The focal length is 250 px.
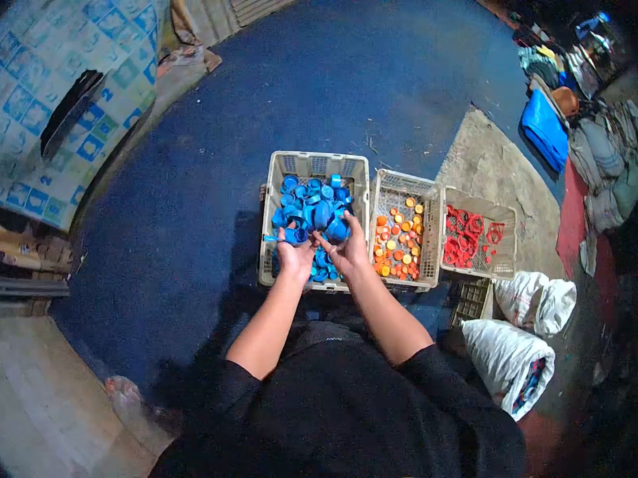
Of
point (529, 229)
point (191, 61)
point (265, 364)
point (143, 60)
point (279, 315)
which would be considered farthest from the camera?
point (529, 229)

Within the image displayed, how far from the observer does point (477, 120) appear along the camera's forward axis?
5.290 feet

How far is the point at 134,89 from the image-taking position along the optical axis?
0.945 m

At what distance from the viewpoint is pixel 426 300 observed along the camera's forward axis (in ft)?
4.748

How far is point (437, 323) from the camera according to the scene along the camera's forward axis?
1380 mm

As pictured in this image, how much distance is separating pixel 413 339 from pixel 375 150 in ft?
4.503

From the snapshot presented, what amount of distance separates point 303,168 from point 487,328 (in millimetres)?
1167

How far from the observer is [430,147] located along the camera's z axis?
1.539 meters

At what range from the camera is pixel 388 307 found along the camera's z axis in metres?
0.442

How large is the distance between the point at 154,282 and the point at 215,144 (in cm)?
101.5

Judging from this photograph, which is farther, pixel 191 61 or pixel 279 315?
pixel 191 61

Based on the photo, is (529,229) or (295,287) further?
(529,229)

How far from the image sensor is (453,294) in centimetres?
137.4

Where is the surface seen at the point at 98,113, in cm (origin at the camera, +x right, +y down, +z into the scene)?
(-121.2, -71.3, 79.3)

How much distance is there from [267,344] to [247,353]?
4.2 cm

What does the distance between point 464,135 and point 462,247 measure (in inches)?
44.32

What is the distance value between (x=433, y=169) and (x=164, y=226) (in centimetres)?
189.5

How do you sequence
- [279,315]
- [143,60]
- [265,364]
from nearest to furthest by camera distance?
1. [265,364]
2. [279,315]
3. [143,60]

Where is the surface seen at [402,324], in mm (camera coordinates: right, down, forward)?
(159, 160, 421)

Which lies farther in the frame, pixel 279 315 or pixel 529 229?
pixel 529 229

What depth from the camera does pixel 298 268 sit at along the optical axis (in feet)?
1.693

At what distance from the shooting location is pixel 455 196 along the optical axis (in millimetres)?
1038

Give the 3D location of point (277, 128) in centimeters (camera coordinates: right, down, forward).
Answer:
(-26.5, -73.0, 148.3)
